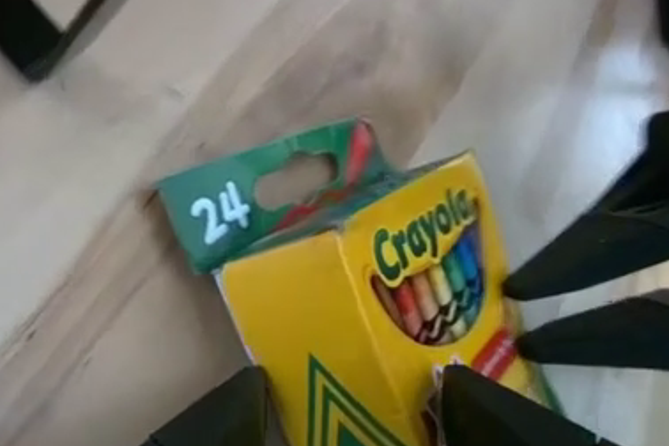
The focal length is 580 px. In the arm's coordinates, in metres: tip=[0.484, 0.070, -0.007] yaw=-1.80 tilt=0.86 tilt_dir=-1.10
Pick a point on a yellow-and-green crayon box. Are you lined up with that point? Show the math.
Yellow-and-green crayon box: pixel (358, 271)
Where the gripper would land if it went straight down: (359, 386)
Error right in the image ≈ -0.018 m
Error up in the image ≈ 0.018 m
Image right, in the arm's axes = (cos(yaw), sin(yaw)) = (cos(-1.80), sin(-1.80)) = (-0.227, -0.974)
Image up, in the arm's axes = (-sin(yaw), cos(yaw)) = (0.974, -0.227)
Move = error right · image right + error up · image up = -0.018 · (-0.227, -0.974) + 0.018 · (0.974, -0.227) = (0.022, 0.013) m
Goal = tip + move = (0.484, 0.070) + (0.022, 0.013) = (0.506, 0.083) m
Distance to move = √(0.022² + 0.013²) = 0.026 m
Lined up (within 0.02 m)? 0.026 ≥ 0.02, so no
